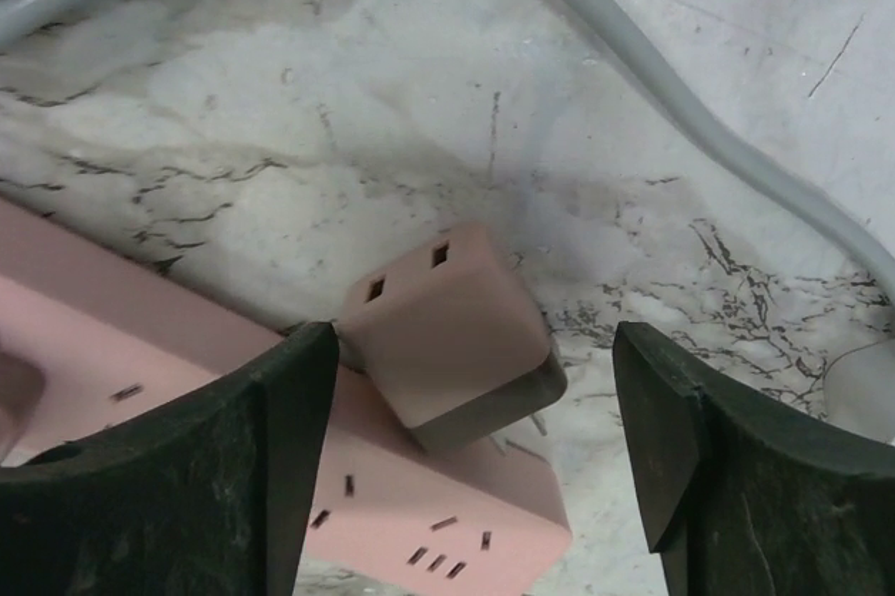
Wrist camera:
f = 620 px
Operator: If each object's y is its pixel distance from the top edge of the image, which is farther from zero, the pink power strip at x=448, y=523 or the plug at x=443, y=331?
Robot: The pink power strip
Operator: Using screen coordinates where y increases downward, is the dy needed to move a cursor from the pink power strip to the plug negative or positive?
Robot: Negative
